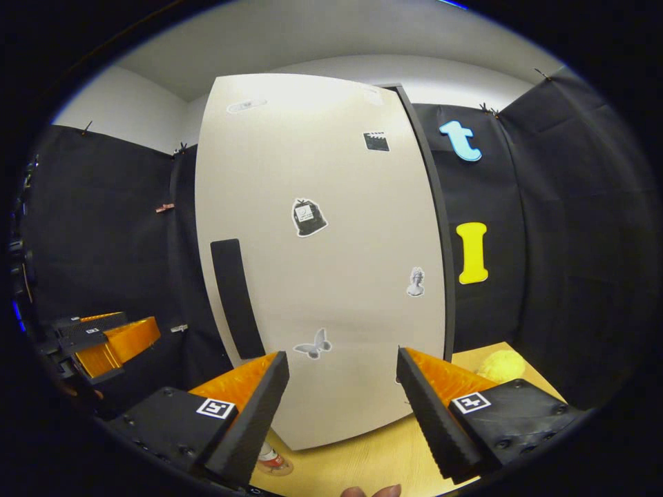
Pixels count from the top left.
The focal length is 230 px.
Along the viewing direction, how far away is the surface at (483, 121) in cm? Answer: ~69.9cm
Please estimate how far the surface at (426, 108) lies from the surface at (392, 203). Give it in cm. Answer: ~86.1cm
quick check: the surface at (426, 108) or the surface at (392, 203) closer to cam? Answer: the surface at (392, 203)
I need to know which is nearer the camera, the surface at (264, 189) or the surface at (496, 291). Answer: the surface at (264, 189)
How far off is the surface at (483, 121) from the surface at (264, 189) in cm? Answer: ~110.0cm
